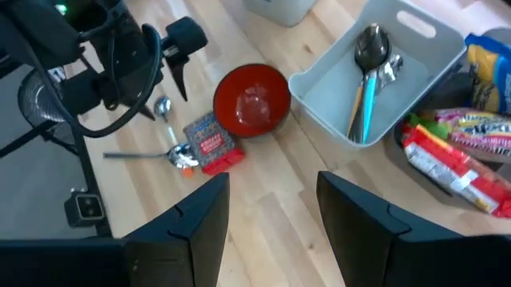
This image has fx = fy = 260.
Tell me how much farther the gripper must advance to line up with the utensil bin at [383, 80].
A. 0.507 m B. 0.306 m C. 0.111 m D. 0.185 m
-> B.
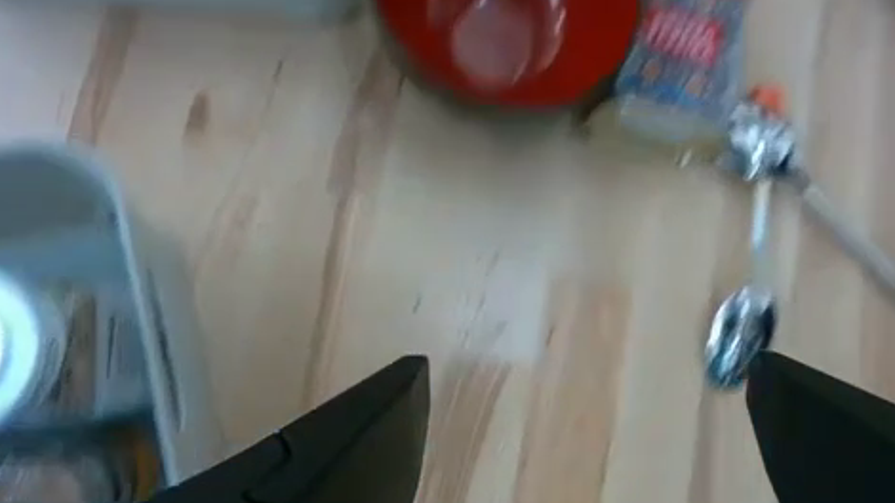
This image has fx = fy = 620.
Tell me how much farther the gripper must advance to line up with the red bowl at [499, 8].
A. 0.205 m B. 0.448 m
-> A.
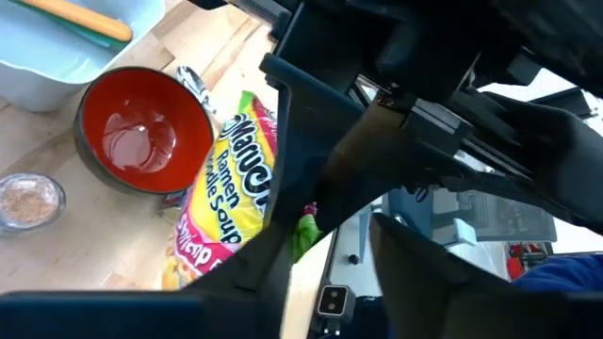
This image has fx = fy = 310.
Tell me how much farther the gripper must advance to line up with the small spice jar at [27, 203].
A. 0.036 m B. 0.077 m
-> B.
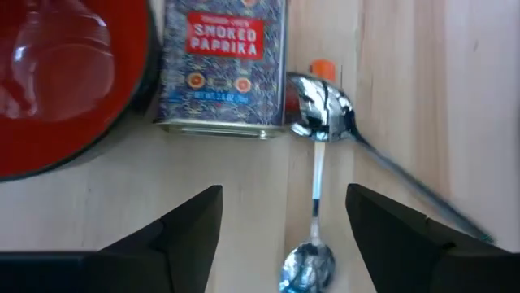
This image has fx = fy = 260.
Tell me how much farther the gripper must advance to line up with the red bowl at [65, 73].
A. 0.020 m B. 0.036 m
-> B.
